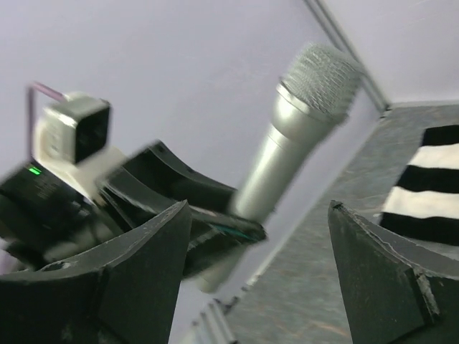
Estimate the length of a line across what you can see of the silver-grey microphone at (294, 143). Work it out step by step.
Physical size ≈ 13.0 cm
Opposite edges: (262, 222), (334, 48)
Size in pixels = √((334 - 262)² + (222 - 48)²) = 188 px
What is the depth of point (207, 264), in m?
0.241
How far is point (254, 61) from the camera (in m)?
0.741
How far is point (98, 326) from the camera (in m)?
0.066
